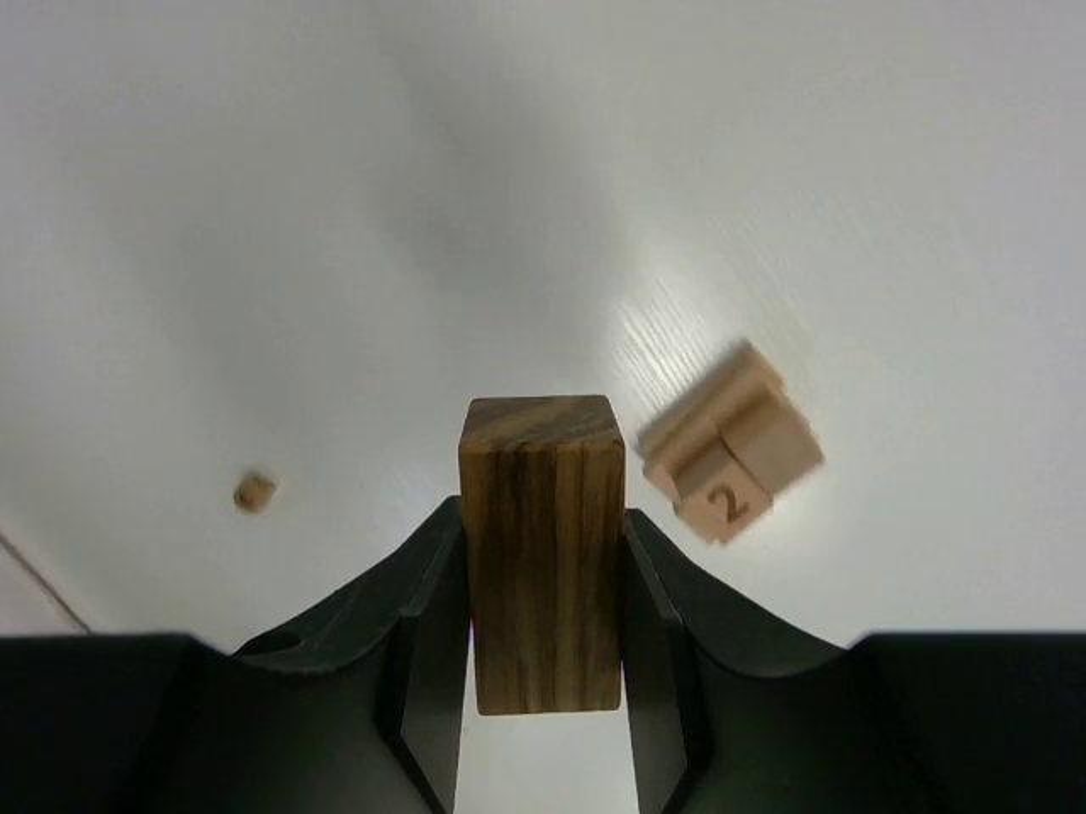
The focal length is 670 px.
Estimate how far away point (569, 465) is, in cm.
11.7
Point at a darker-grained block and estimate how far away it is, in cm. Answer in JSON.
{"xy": [540, 458], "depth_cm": 11.6}
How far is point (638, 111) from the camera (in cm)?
30.9
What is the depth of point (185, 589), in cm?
38.6
